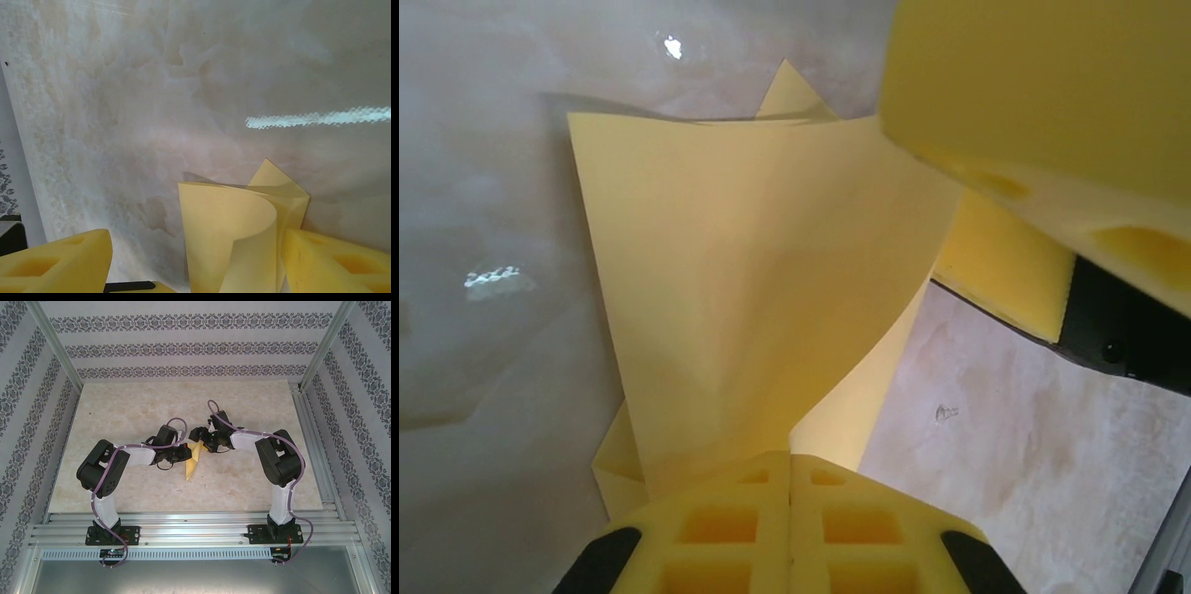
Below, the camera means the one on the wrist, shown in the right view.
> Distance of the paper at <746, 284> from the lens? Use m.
0.103
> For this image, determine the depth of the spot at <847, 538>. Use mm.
73
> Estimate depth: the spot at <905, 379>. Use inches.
5.8
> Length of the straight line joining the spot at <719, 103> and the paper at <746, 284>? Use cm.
3.8
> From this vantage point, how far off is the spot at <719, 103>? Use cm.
10.0
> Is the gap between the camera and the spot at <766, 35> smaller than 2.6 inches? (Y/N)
N
